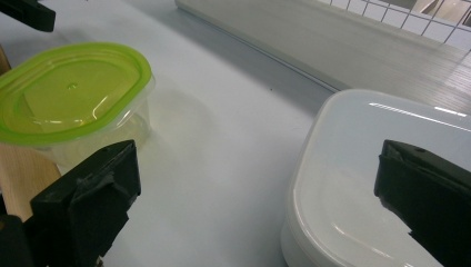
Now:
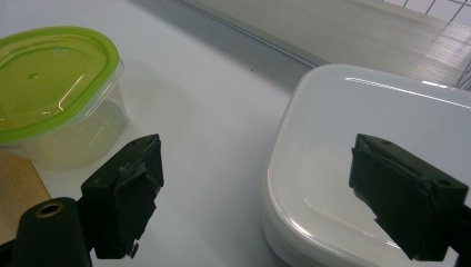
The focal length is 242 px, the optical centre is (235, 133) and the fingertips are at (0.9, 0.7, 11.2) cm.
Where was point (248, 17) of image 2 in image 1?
[270, 39]
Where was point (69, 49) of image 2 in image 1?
[107, 63]
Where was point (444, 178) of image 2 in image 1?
out of view
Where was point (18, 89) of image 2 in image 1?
[56, 97]
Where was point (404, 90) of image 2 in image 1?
[426, 118]
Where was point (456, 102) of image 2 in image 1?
out of view
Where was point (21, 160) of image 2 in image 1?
[46, 163]
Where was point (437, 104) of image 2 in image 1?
[458, 132]
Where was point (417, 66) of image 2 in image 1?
[436, 93]
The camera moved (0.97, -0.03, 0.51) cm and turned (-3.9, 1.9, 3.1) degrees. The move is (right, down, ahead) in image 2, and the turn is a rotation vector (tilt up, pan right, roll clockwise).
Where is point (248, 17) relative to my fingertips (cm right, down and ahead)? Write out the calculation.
Same point in image 1: (270, 39)
Lens distortion: small
With the camera's turn undone = (270, 39) rotated by (3.9, -1.9, -3.1) degrees = (257, 18)
Shift in x = 257 - 248 = 9 px, too small to triangulate
Depth by eye ≈ 27.8 cm
Right of the camera = (x - centre x) × depth / focal length = (248 - 235) × 27.8 / 242 = 1.5 cm
Down from the camera = (y - centre y) × depth / focal length = (17 - 133) × 27.8 / 242 = -13.3 cm
Offset = (right, down, depth) - fingertips = (1.5, -13.3, 27.8) - (0.9, 0.7, 11.2) = (0.6, -14.0, 16.6) cm
Is that point where the fingertips would close? no
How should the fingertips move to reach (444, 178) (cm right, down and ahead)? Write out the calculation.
Same point in image 1: out of view, so can't triangulate
Depth by eye ≈ 6.4 cm
Right of the camera = (x - centre x) × depth / focal length = (444 - 235) × 6.4 / 242 = 5.5 cm
Down from the camera = (y - centre y) × depth / focal length = (178 - 133) × 6.4 / 242 = 1.2 cm
Offset = (right, down, depth) - fingertips = (5.5, 1.2, 6.4) - (0.9, 0.7, 11.2) = (4.6, 0.5, -4.8) cm
Is that point where the fingertips would close? maybe
